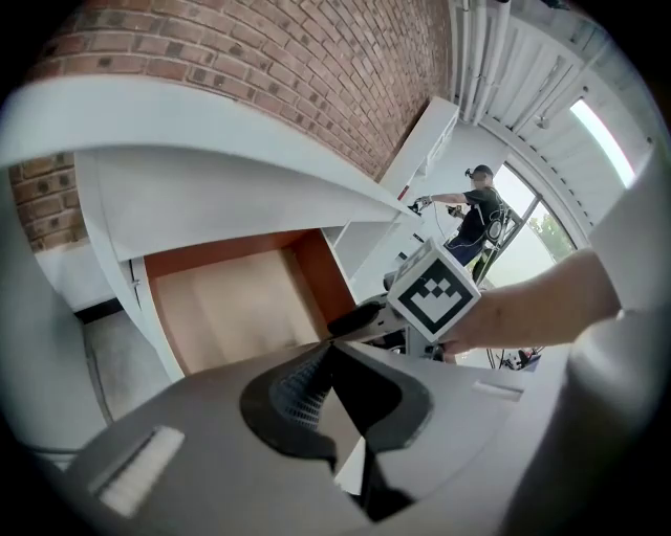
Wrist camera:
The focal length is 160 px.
- the point at (444, 187) rearward offset from the point at (360, 213): 182 cm
- dist the point at (250, 345) to the point at (444, 187): 307 cm
- farther item, the point at (437, 175) vs the point at (187, 257): The point at (437, 175)
- the point at (250, 345) camera depth: 22 cm
